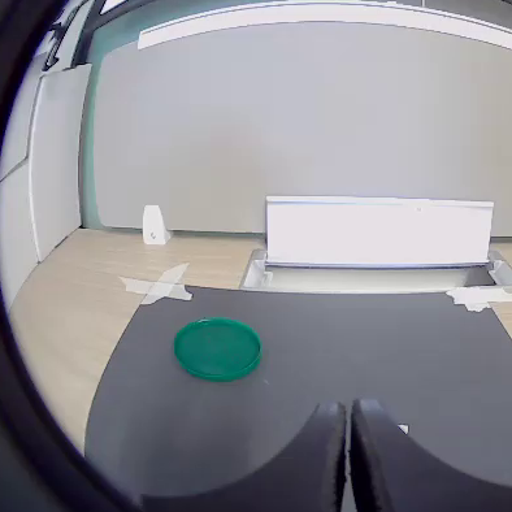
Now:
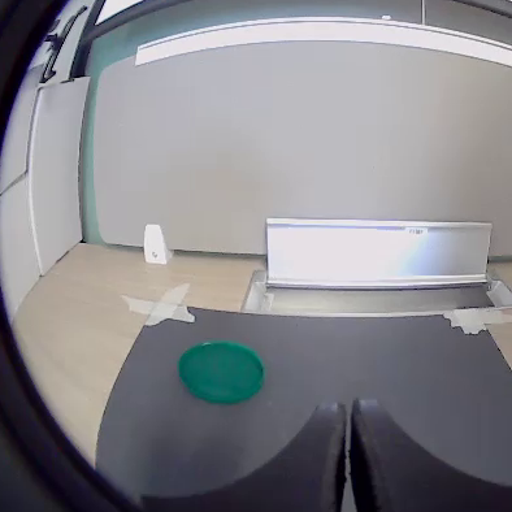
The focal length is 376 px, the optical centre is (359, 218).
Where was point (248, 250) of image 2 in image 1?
[248, 229]
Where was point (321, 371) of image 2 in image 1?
[321, 347]
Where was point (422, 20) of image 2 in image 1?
[423, 4]
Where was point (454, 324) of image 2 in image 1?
[457, 301]
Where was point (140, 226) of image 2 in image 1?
[140, 208]
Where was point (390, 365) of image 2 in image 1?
[392, 342]
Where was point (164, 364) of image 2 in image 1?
[159, 343]
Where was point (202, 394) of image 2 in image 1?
[197, 372]
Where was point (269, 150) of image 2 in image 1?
[270, 127]
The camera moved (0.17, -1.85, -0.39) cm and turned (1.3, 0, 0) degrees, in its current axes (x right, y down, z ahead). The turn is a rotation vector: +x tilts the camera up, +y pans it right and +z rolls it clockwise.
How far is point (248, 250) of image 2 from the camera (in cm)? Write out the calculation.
Match in image 1: (248, 229)
Lens distortion: too large to triangulate
Depth by eye ≈ 50.1 cm
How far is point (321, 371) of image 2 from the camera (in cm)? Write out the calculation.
Match in image 1: (321, 347)
Lens distortion: too large to triangulate
Depth by eye ≈ 31.2 cm
